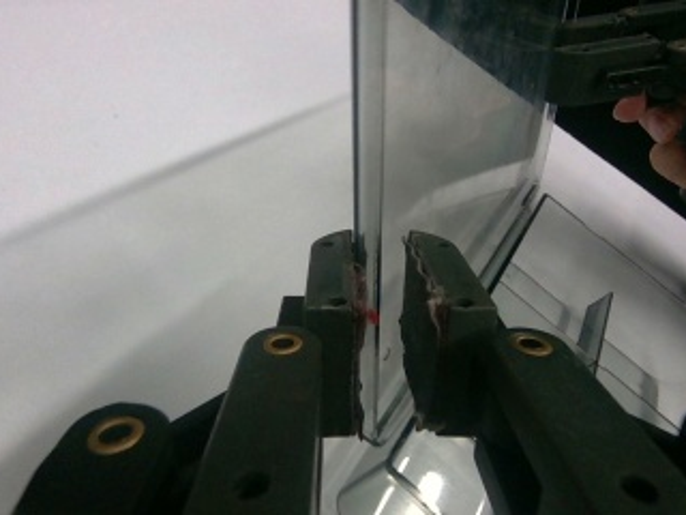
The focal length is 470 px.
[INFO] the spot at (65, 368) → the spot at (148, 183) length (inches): 3.4
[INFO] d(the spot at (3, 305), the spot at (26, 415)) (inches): 1.4
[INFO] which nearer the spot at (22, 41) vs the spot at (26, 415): spot at (26, 415)
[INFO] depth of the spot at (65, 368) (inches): 5.4
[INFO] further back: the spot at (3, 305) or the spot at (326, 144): spot at (326, 144)
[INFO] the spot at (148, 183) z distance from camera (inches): 7.7
